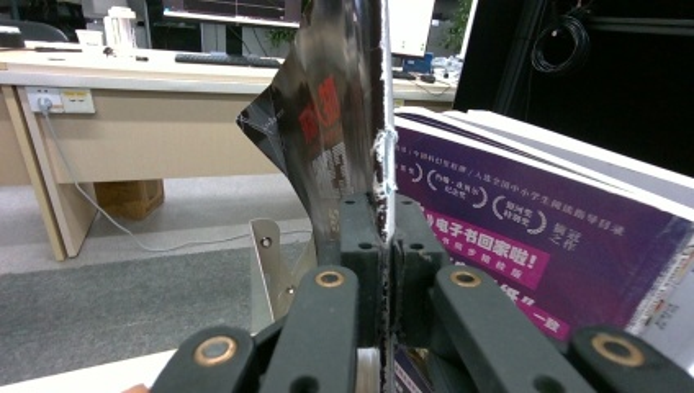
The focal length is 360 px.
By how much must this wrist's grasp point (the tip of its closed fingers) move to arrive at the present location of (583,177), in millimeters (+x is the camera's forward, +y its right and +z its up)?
(43, 95, 16)

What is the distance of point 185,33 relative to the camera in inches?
157.83

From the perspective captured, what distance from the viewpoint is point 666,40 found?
90.9cm

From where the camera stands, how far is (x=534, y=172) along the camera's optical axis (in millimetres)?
169

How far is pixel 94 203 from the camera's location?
1484 millimetres

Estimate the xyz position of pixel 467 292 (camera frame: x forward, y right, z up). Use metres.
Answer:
(0.067, 0.023, -0.018)

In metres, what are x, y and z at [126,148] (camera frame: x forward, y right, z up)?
(1.287, -0.801, 0.179)

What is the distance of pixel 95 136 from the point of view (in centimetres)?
122.9

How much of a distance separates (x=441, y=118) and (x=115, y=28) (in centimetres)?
153.2

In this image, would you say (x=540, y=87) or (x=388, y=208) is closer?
(x=388, y=208)

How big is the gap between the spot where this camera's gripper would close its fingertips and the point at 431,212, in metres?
0.12

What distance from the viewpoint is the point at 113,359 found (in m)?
1.06

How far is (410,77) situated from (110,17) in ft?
4.16

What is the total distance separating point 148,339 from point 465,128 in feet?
4.13

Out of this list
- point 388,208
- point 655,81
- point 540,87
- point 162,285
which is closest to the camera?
point 388,208

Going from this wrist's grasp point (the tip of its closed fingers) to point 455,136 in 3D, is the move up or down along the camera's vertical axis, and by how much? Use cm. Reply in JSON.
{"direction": "up", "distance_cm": 4.2}

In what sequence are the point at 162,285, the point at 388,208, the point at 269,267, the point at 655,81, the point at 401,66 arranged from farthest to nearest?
the point at 401,66, the point at 162,285, the point at 655,81, the point at 269,267, the point at 388,208

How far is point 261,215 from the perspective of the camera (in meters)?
1.89

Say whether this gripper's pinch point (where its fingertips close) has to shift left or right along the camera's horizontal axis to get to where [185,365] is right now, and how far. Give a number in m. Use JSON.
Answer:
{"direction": "left", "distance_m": 0.033}

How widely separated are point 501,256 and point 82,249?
175.3 cm

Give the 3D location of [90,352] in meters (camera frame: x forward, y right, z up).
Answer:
(1.069, -0.777, -0.473)

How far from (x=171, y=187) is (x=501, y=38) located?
71.78 inches

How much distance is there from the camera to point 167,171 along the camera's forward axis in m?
1.38

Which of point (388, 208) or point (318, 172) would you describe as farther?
point (318, 172)

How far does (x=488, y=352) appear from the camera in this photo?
0.173 feet

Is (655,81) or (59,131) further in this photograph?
(59,131)

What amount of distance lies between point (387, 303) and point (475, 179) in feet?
0.42
